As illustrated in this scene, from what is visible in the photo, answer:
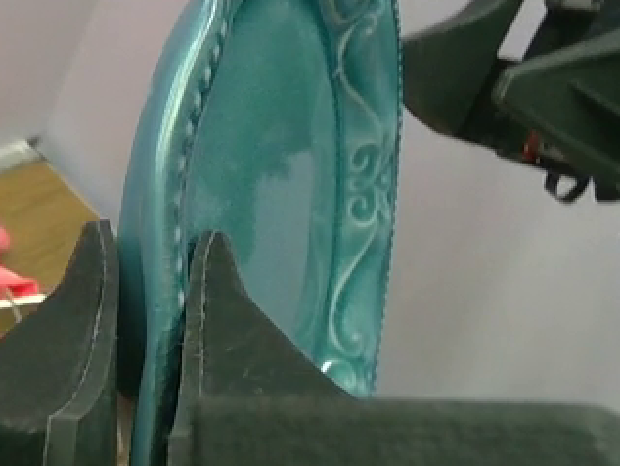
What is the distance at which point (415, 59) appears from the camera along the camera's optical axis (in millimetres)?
378

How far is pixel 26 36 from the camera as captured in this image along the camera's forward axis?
0.86 meters

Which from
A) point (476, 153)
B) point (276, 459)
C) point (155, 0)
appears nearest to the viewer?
point (276, 459)

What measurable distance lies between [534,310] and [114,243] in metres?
0.73

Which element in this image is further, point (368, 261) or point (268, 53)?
point (368, 261)

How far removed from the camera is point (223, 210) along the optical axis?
7.34 inches

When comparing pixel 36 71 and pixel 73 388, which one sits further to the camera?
pixel 36 71

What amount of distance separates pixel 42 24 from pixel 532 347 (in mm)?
653

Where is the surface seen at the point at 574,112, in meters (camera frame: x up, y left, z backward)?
(0.050, -0.107, -0.328)

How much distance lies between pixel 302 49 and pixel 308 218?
0.186 ft

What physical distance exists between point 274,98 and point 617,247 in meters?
0.61

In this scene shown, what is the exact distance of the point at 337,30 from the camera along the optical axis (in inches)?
9.27

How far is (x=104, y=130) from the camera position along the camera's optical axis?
1.00 metres

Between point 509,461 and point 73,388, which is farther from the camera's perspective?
point 73,388

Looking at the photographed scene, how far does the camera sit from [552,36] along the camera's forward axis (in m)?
0.42

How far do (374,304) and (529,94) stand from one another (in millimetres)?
107

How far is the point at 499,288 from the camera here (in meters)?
0.82

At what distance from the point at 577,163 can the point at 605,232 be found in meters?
0.43

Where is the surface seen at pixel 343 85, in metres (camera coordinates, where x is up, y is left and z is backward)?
(0.049, -0.011, -0.253)

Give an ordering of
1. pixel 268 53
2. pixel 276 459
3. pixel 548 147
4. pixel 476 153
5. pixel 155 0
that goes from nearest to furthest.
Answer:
pixel 276 459 → pixel 268 53 → pixel 548 147 → pixel 476 153 → pixel 155 0

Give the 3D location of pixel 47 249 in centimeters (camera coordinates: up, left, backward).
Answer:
(-2.1, 31.8, -90.2)

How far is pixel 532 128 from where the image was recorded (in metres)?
0.32

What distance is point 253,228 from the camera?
210mm
